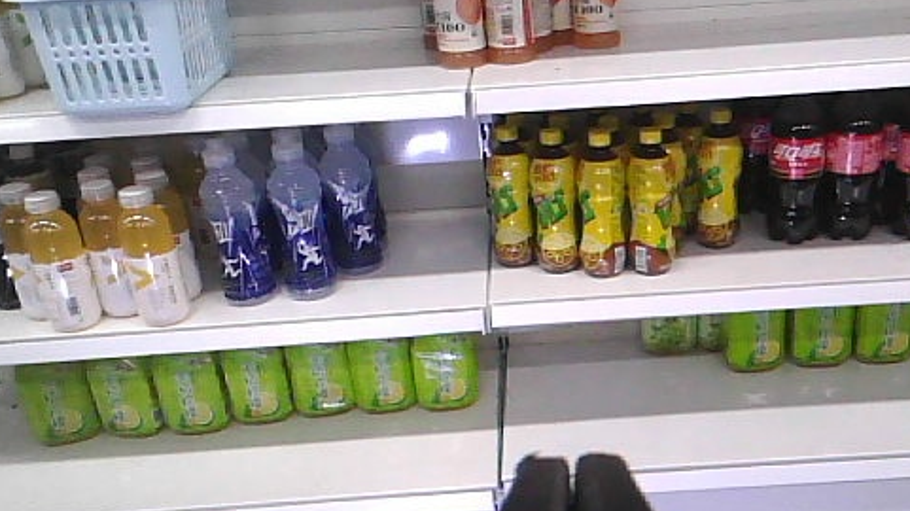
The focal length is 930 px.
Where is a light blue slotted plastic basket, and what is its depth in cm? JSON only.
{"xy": [129, 27], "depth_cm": 104.1}
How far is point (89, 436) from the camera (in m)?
1.485
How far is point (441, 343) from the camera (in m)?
1.439
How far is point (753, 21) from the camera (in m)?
1.408
